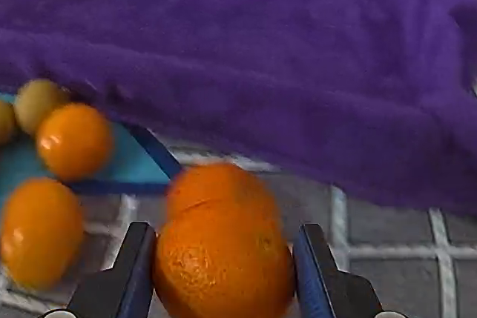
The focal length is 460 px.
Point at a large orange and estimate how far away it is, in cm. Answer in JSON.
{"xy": [222, 259], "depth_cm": 9.5}
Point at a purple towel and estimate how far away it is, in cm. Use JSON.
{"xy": [317, 41], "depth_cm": 24.6}
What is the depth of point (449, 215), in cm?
17.4
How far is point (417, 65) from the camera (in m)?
0.225
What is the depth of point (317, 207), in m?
0.180
